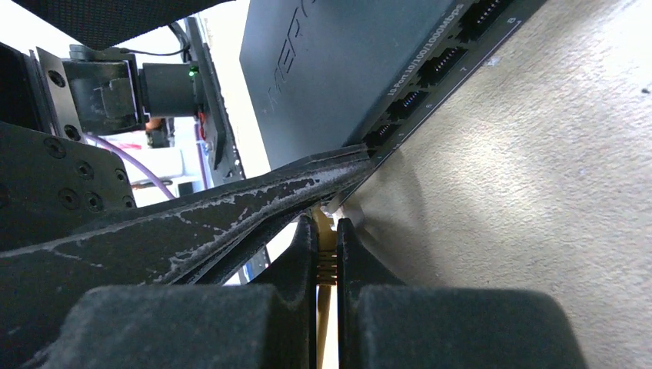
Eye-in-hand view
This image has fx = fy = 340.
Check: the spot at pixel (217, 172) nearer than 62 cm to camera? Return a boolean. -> True
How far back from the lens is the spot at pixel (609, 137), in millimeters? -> Around 61 mm.
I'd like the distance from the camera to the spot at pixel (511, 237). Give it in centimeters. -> Around 8.2 cm.
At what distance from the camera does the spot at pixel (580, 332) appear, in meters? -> Around 0.070 m.
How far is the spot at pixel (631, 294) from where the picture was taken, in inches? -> Around 2.4 in.
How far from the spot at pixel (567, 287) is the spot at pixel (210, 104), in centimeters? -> Around 36.8 cm.
